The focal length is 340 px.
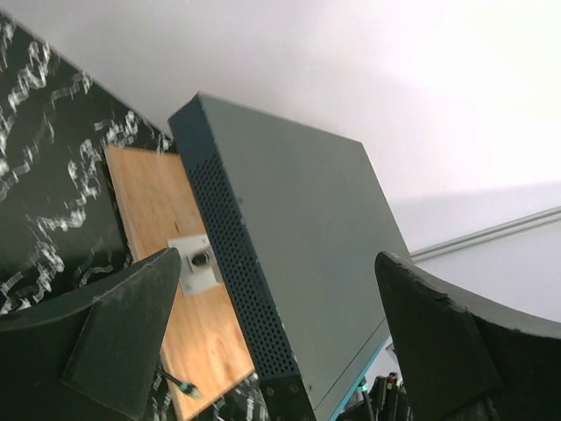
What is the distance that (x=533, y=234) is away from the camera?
957 millimetres

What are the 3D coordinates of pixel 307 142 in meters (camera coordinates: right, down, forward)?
(0.033, -0.091, 0.438)

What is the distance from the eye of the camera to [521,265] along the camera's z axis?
3.078 ft

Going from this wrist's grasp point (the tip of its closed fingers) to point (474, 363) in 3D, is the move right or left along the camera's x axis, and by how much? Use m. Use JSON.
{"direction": "right", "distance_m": 0.045}

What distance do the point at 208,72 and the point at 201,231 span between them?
0.288 m

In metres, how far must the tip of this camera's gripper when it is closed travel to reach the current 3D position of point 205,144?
0.168

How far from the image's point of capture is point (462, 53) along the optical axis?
0.564 m

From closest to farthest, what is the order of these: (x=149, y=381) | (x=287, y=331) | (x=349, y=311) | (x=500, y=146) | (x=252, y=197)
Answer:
(x=149, y=381) < (x=287, y=331) < (x=252, y=197) < (x=349, y=311) < (x=500, y=146)

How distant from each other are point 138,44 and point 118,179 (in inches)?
8.63

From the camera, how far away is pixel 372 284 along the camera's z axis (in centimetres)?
43.8

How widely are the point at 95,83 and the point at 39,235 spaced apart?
0.303 metres

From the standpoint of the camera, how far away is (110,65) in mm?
573

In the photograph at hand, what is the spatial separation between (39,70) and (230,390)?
602mm

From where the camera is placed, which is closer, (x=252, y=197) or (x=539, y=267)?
(x=252, y=197)

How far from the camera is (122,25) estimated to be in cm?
52.0

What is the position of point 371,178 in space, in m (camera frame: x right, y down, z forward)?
(0.162, -0.064, 0.620)

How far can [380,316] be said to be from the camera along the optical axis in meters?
0.420

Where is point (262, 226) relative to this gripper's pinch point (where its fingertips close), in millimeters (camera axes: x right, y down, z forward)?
(-14, -8, 140)

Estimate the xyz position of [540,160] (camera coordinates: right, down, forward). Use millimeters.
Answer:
(598, -124, 781)

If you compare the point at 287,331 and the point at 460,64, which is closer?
the point at 287,331

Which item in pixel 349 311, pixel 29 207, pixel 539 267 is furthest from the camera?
pixel 539 267

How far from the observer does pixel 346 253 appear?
1.337 ft

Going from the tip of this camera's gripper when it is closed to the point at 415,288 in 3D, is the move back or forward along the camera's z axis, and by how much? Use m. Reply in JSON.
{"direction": "back", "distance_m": 0.042}

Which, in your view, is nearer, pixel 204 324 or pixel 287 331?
pixel 287 331

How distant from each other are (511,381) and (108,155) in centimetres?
60.3

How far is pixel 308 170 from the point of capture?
0.410 m

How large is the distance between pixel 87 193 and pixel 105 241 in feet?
0.256
